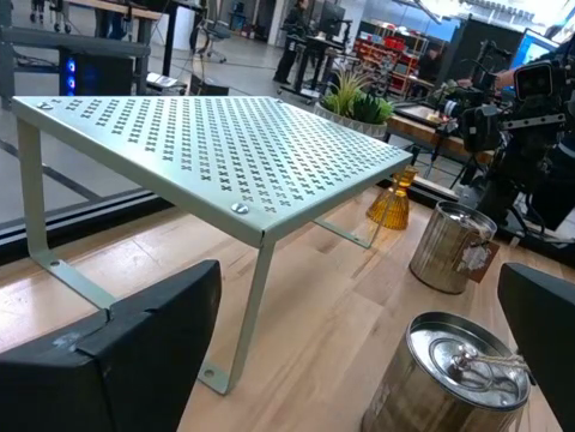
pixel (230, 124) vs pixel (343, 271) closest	pixel (230, 124)
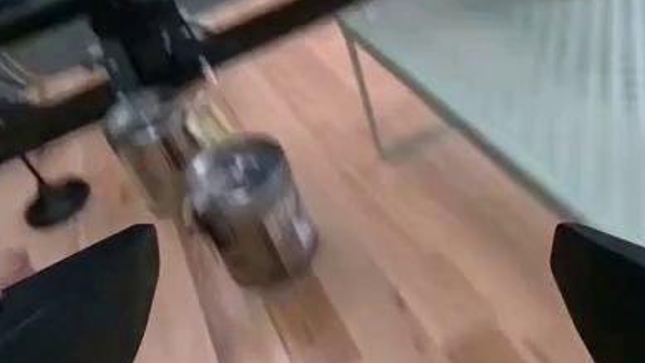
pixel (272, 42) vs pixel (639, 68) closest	pixel (639, 68)
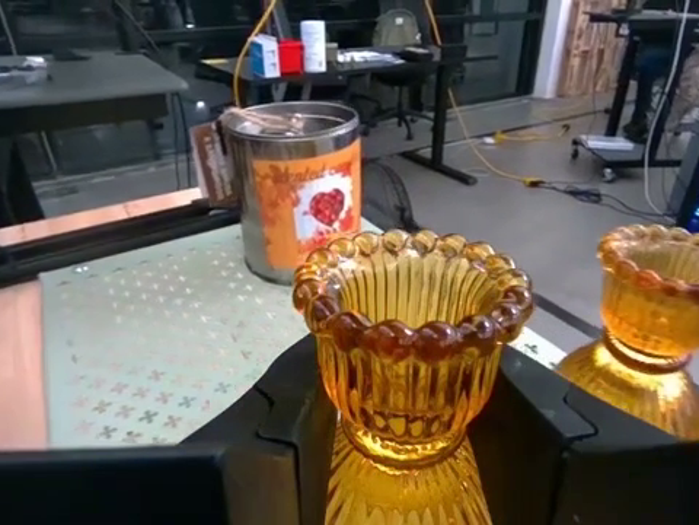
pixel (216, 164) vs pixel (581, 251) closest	pixel (216, 164)
